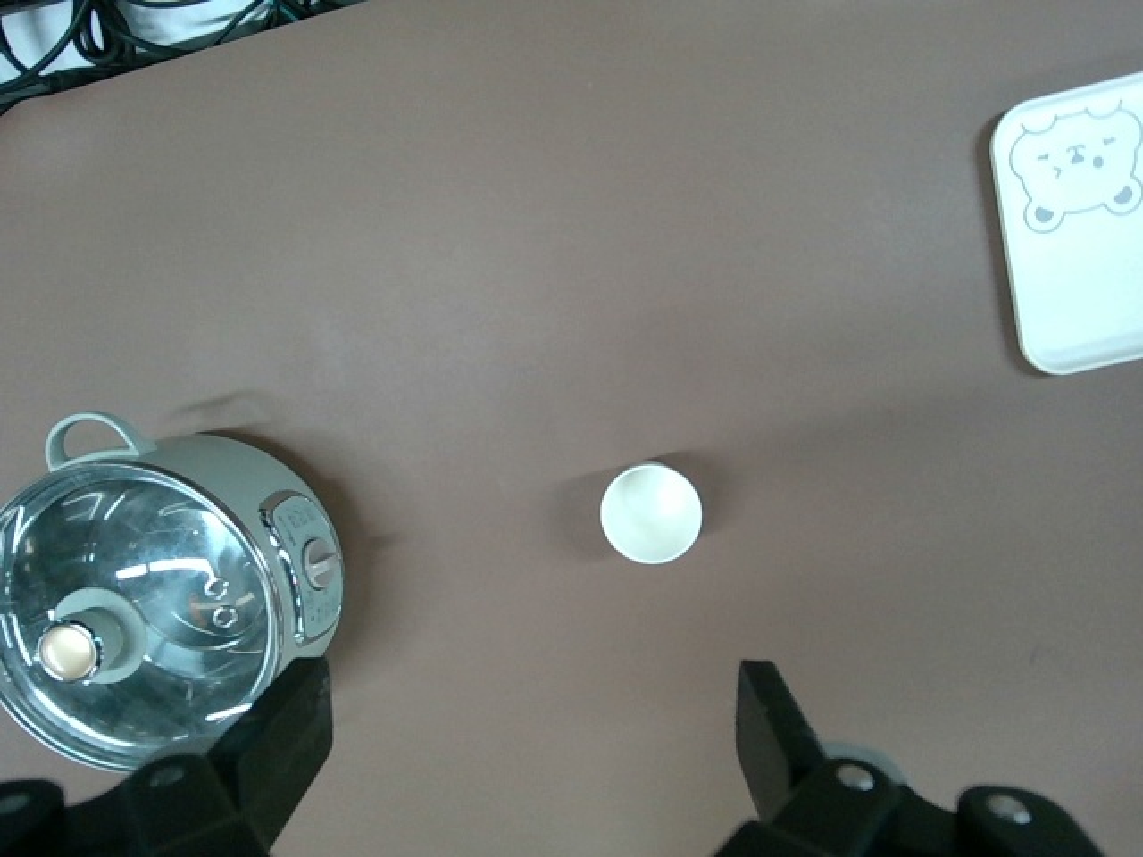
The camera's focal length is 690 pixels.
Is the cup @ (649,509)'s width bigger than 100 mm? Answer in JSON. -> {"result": false}
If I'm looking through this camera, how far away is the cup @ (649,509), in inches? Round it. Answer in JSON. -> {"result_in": 22}
